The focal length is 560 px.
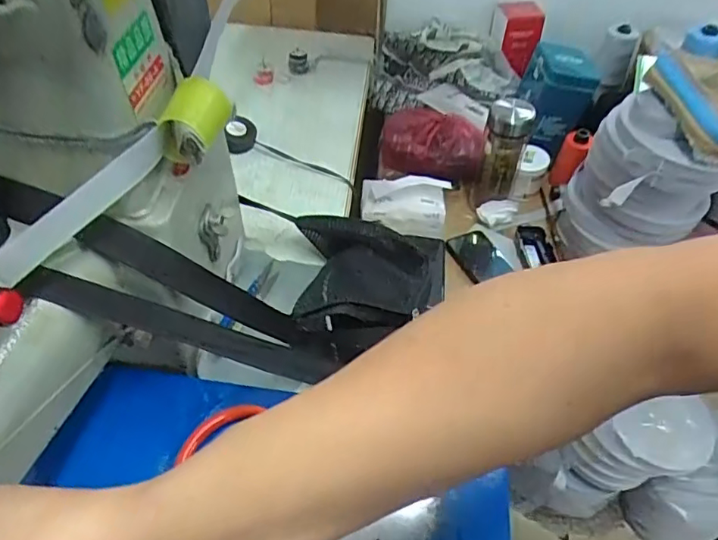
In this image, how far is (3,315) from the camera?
0.811 feet

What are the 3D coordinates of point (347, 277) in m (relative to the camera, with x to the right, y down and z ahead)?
(-0.012, 0.007, 0.551)

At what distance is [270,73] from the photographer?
87.7cm

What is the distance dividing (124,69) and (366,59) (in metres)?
0.74

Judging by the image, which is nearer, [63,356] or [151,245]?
[63,356]

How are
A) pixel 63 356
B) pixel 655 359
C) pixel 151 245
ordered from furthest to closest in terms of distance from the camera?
pixel 151 245
pixel 63 356
pixel 655 359

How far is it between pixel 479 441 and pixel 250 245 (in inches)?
16.46

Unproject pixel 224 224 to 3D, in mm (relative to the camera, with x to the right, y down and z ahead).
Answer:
(-112, -38, 464)

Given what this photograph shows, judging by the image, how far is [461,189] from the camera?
111.5 centimetres

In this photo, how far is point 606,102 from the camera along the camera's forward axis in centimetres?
135.1

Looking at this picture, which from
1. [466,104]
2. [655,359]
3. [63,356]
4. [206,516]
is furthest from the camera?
[466,104]

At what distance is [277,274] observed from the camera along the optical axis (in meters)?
0.59

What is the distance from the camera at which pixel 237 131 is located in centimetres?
72.0

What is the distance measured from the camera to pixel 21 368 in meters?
0.32

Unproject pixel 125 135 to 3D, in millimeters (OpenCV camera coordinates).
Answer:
(-151, -87, 358)

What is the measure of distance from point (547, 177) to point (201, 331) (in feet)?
3.00

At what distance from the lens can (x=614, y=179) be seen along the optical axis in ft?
3.00

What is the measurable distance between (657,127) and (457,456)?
0.87 metres

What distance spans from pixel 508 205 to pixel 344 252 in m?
0.58

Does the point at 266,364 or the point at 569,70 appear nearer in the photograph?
the point at 266,364

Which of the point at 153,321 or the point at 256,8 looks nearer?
the point at 153,321

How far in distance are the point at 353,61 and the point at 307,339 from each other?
734 millimetres

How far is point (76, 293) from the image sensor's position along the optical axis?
14.02 inches
